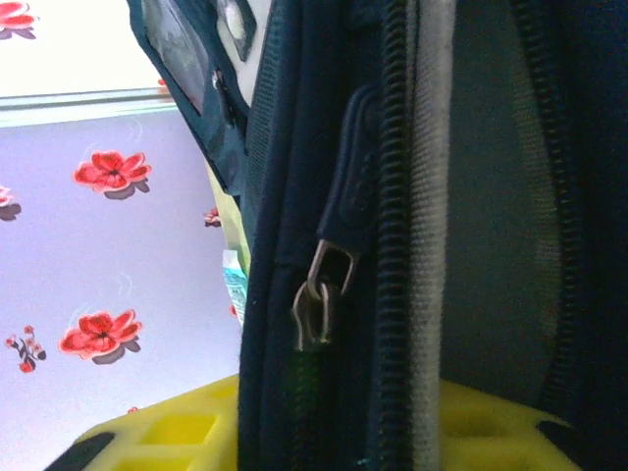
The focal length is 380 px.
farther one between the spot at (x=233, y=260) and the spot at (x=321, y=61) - The spot at (x=233, y=260)
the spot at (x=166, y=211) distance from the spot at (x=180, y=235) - 4.9 cm
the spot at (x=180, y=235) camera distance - 69.4 cm
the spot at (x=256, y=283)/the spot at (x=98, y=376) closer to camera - The spot at (x=256, y=283)
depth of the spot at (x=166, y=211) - 68.8 cm
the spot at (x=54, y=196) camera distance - 61.9 cm
